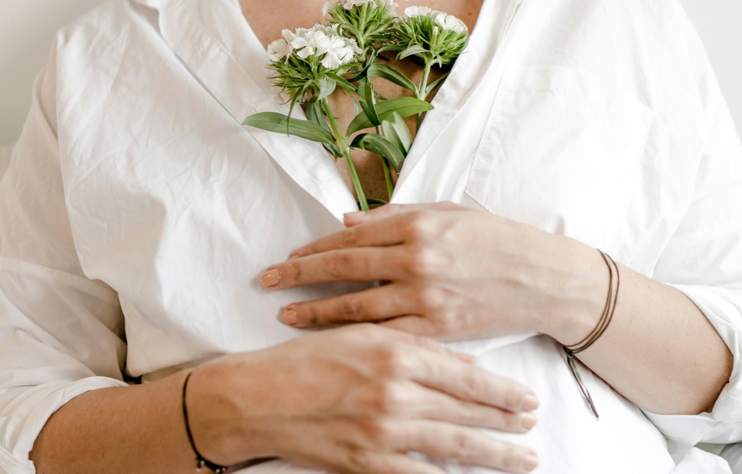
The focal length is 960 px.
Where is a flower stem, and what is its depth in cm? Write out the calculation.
Location: (346, 155)
Edges: (325, 97), (367, 210)
Size in the image = √((367 − 325)² + (210 − 97)²) = 121 px
True size ≈ 6.5 cm
Depth = focal length × true size ÷ size in the image = 960 × 6.5 ÷ 121 = 51.6 cm
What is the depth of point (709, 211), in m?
0.542
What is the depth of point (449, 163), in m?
0.517
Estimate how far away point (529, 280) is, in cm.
47.3
